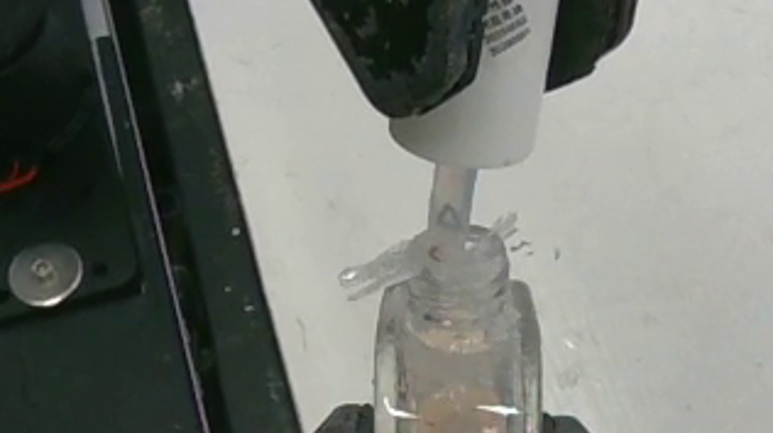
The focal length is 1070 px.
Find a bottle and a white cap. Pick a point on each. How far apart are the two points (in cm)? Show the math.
Bottle: at (458, 331), depth ≈ 12.2 cm
White cap: at (473, 133), depth ≈ 10.7 cm
Gap across the image ≈ 2.0 cm
Depth gap = 12.2 − 10.7 = 1.5 cm
Straight-line distance = √(gap across the image² + depth gap²) = √(2.0² + 1.5²) = 2.5 cm
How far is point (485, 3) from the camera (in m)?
0.096
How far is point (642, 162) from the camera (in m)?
0.476
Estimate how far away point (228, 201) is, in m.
0.467
